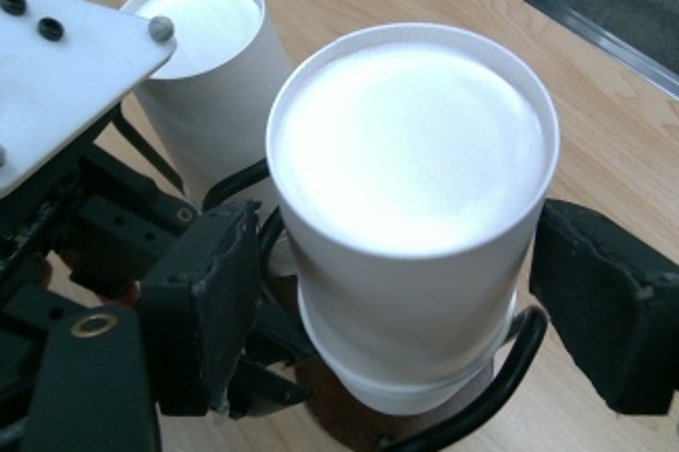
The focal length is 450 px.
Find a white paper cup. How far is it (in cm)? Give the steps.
Position in the image: (209, 94)
Edge pixels: (144, 110), (280, 43)
Apparent size = √((280 - 144)² + (110 - 43)²) = 152 px
True size ≈ 5.5 cm
Distance from the camera = focal length × true size / apparent size = 450 × 5.5 / 152 = 16.3 cm
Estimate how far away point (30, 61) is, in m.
0.086
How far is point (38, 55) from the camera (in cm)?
8.7
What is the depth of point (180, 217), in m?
0.153
